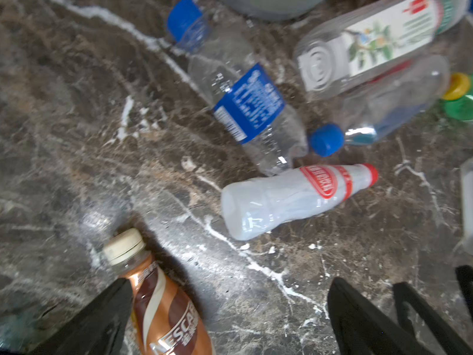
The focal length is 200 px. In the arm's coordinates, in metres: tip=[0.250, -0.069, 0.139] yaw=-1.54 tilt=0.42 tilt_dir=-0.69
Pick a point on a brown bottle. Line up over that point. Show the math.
Brown bottle: pixel (168, 324)
Where the gripper would land: (192, 208)
Gap right in the picture ≈ -0.030 m
Gap up in the picture ≈ -0.086 m
Picture right, in the arm's axes = (cos(yaw), sin(yaw)) = (cos(-1.54), sin(-1.54)) = (0.031, -1.000)
Picture up, in the arm's axes = (-sin(yaw), cos(yaw)) = (1.000, 0.031)
Move = gap right × picture right + gap up × picture up = -0.030 × (0.031, -1.000) + (-0.086) × (1.000, 0.031) = (-0.087, 0.027) m
Goal = tip + move = (0.250, -0.069) + (-0.087, 0.027) = (0.163, -0.042) m
Distance to move = √((-0.087)² + 0.027²) = 0.091 m
Lined up already (within 0.02 m)? 0.091 ≥ 0.02, so no
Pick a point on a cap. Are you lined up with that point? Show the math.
Cap: pixel (123, 247)
Where the gripper would land: (192, 208)
Gap right in the picture ≈ -0.066 m
Gap up in the picture ≈ -0.020 m
Picture right, in the arm's axes = (cos(yaw), sin(yaw)) = (cos(-1.54), sin(-1.54)) = (0.031, -1.000)
Picture up, in the arm's axes = (-sin(yaw), cos(yaw)) = (1.000, 0.031)
Move = gap right × picture right + gap up × picture up = -0.066 × (0.031, -1.000) + (-0.020) × (1.000, 0.031) = (-0.022, 0.065) m
Goal = tip + move = (0.250, -0.069) + (-0.022, 0.065) = (0.228, -0.004) m
Distance to move = √((-0.022)² + 0.065²) = 0.069 m
Lined up (within 0.02 m)? 0.069 ≥ 0.02, so no
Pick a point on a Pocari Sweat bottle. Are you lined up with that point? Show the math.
Pocari Sweat bottle: pixel (263, 123)
Where the gripper would land: (192, 208)
Gap right in the picture ≈ 0.054 m
Gap up in the picture ≈ 0.080 m
Picture right, in the arm's axes = (cos(yaw), sin(yaw)) = (cos(-1.54), sin(-1.54)) = (0.031, -1.000)
Picture up, in the arm's axes = (-sin(yaw), cos(yaw)) = (1.000, 0.031)
Move = gap right × picture right + gap up × picture up = 0.054 × (0.031, -1.000) + 0.080 × (1.000, 0.031) = (0.082, -0.052) m
Goal = tip + move = (0.250, -0.069) + (0.082, -0.052) = (0.332, -0.121) m
Distance to move = √(0.082² + (-0.052)²) = 0.097 m
Lined up (within 0.02 m)? 0.097 ≥ 0.02, so no
